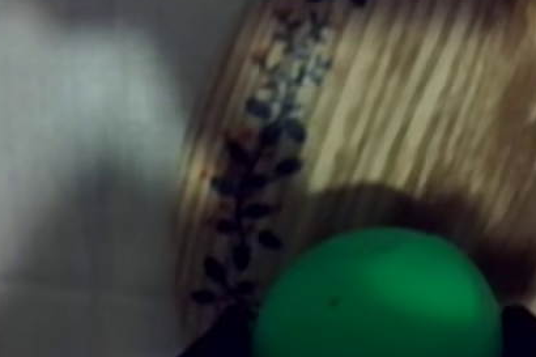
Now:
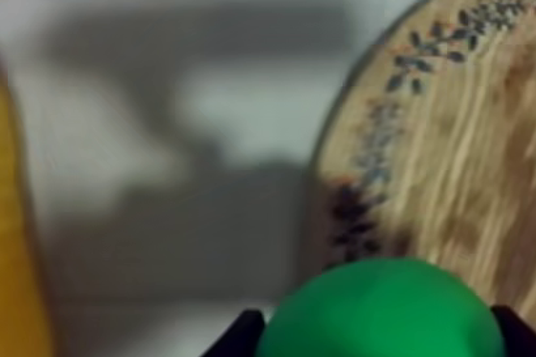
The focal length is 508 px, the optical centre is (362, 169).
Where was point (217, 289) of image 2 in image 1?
[79, 275]
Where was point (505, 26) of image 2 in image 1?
out of view
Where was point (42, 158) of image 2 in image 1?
out of view
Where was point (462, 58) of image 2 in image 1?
out of view
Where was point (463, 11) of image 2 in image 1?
out of view
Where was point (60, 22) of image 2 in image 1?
out of view
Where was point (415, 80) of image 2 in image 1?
out of view
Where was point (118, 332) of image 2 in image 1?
out of view
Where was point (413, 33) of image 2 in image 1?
out of view
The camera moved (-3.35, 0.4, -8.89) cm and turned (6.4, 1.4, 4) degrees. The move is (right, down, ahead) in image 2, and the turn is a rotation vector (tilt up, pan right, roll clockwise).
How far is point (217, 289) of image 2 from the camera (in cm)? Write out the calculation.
In image 1: (79, 275)
Lens distortion: too large to triangulate
Estimated depth ≈ 24.7 cm
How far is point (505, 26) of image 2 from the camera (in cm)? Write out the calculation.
In image 1: out of view, so can't triangulate
Estimated depth ≈ 23.5 cm
